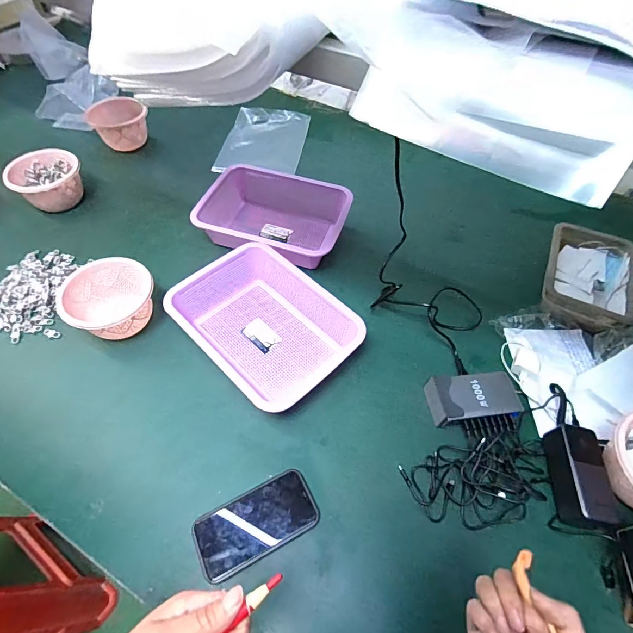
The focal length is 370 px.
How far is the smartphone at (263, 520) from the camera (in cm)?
50.7
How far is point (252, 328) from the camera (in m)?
0.621
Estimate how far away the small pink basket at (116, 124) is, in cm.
100.6
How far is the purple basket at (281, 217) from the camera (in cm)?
81.2
